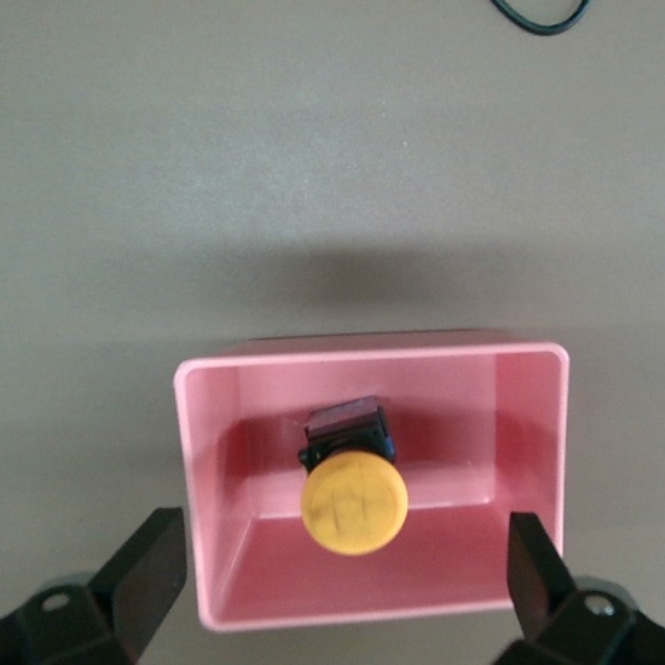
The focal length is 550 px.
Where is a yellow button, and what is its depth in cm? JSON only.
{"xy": [353, 494], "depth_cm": 19.4}
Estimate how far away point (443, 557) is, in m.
0.26
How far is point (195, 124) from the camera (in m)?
0.25
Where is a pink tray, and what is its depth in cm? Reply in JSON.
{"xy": [474, 400], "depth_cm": 28.1}
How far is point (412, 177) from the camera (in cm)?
26.1
